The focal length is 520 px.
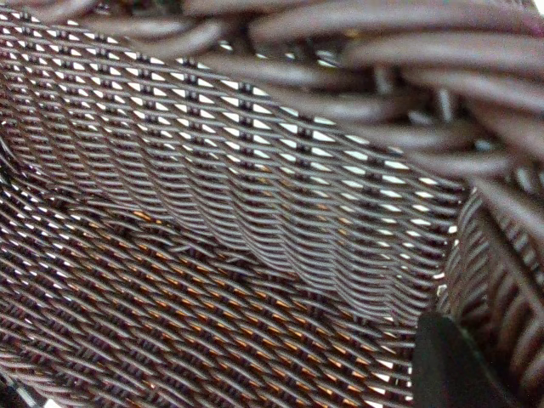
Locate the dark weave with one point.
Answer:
(212,213)

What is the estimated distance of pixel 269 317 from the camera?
244 millimetres

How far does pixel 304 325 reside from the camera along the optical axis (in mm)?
236
